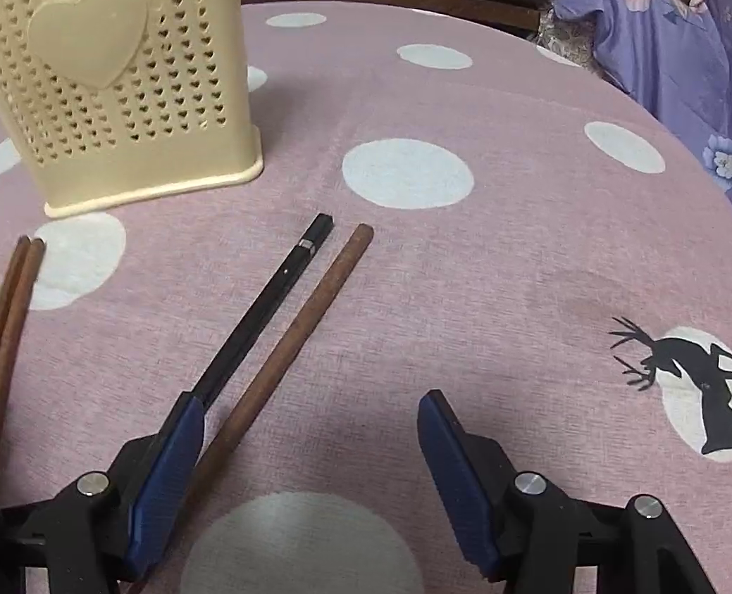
(1) Report the depth value at the brown chopstick at [301, 326].
Solution: 158 millimetres.
(2) What's the range from the camera to the black chopstick at [258, 312]?
Solution: 157 millimetres.
(3) How much distance lies between the brown chopstick at [301, 326] and the black chopstick at [258, 312], point to point?
Solution: 17 millimetres.
(4) How far into the scene is pixel [504, 207], counting from the camera?
Solution: 210 millimetres.
(5) Let me check the distance from pixel [472, 45] to pixel [551, 127].
Solution: 174 millimetres.
(6) quick check: pixel [537, 188] or pixel [551, 127] closer to cam?
Solution: Pixel [537, 188].
(7) For this image, is the camera closer to pixel [48, 411] or not, when compared with pixel [472, 45]? Return a boolean.
Solution: True
